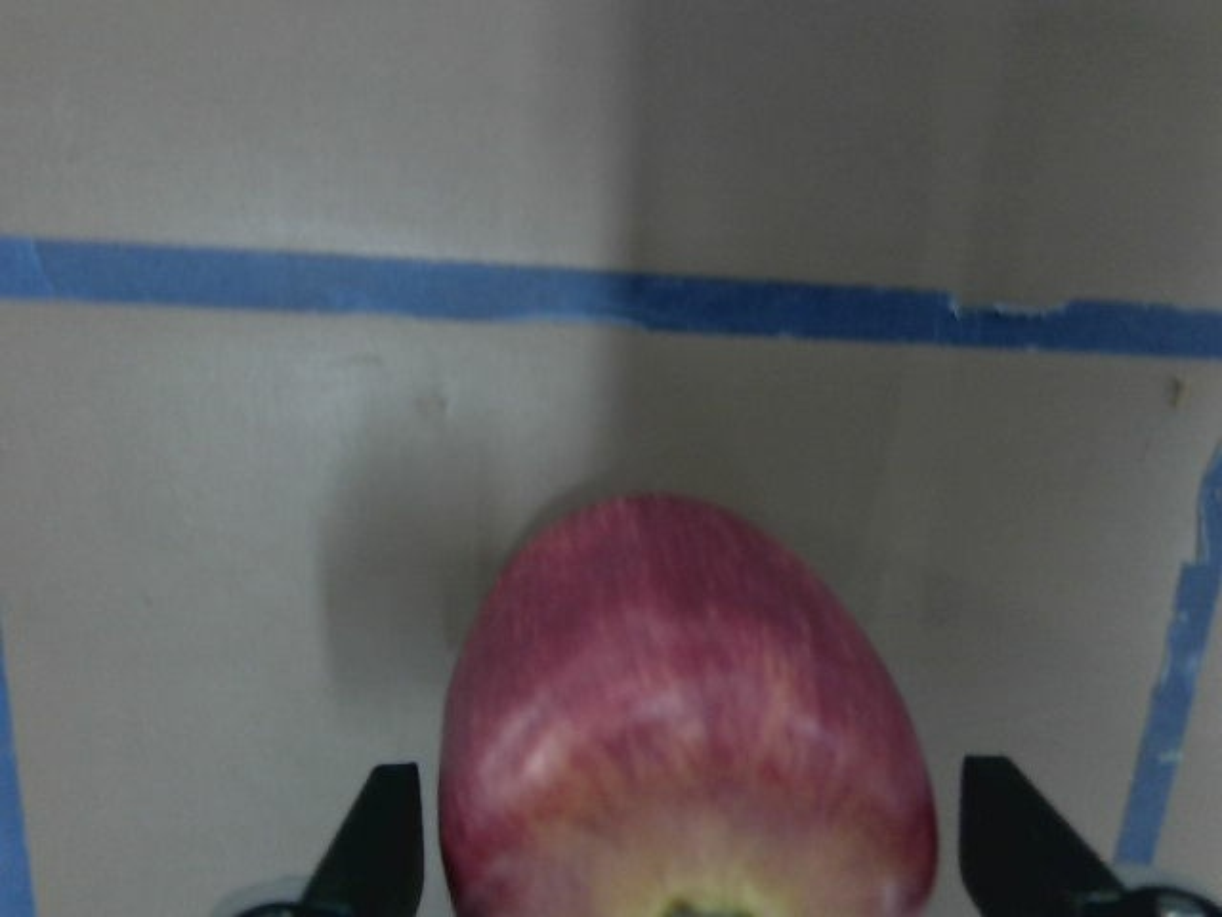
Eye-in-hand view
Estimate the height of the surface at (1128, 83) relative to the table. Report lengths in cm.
0.0
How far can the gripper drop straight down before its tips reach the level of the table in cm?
1.9
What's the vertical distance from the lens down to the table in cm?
15.6
